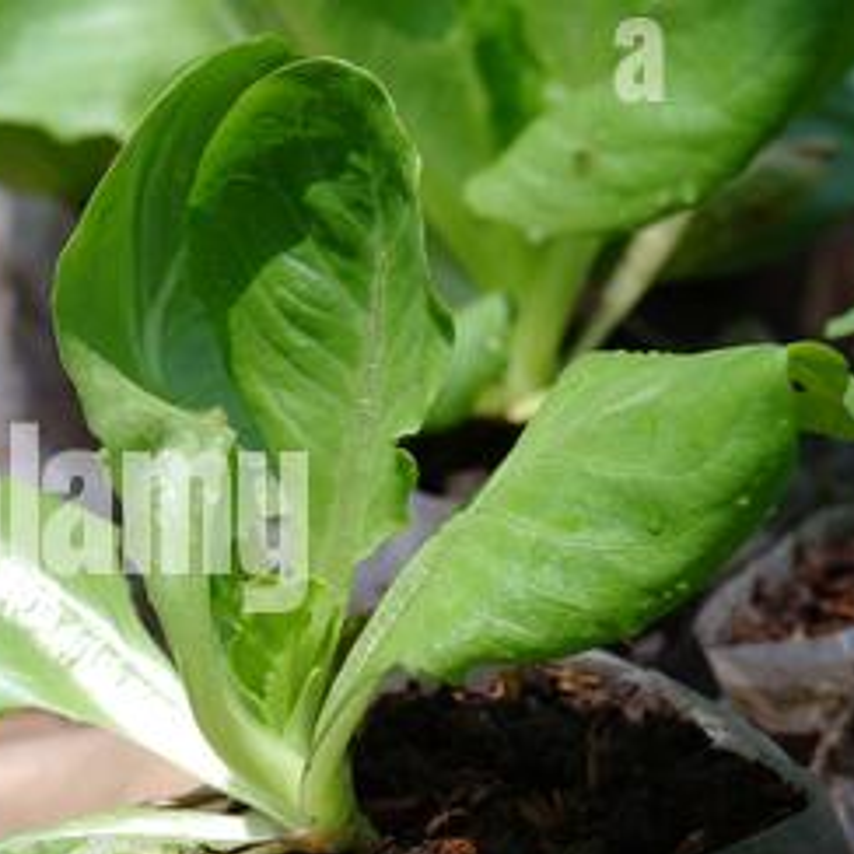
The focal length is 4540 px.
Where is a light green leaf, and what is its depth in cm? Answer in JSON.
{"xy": [166, 372], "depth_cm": 67.2}
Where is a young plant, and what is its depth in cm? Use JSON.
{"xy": [159, 369], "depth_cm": 66.9}
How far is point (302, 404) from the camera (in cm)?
66.5
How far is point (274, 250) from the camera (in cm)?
66.2
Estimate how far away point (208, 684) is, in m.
0.65
